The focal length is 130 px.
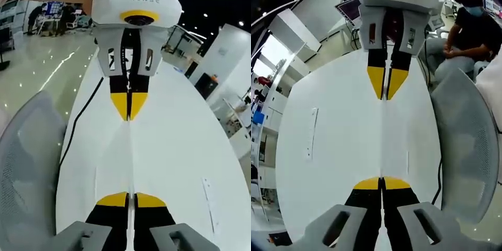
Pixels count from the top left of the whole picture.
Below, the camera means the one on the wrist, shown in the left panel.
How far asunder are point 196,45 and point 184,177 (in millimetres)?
5974

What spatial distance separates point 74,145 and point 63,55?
11.653 ft

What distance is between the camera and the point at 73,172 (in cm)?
32.8

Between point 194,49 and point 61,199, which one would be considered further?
point 194,49

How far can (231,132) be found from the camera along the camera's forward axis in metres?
2.230

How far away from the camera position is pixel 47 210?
22.8 centimetres

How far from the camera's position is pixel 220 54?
198.5 centimetres

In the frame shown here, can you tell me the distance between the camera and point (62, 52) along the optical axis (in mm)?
2980

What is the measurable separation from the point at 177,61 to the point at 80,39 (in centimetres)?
423.6

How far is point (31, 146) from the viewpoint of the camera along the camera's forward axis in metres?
0.266

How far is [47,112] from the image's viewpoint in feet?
1.146

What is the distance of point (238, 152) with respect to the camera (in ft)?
5.137

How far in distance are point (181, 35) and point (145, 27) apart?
21.775 ft

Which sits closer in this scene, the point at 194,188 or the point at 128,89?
the point at 128,89

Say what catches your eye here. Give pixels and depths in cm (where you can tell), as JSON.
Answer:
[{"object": "grey mesh chair", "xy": [22, 176]}, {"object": "table", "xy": [178, 158], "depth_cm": 50.0}, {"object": "small white strip", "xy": [211, 209], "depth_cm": 36.8}]

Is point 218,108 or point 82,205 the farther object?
point 218,108

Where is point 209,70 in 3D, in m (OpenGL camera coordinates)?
(1.928, 1.323, -2.277)

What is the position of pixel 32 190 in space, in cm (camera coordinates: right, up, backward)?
(-22.6, -15.0, -21.3)
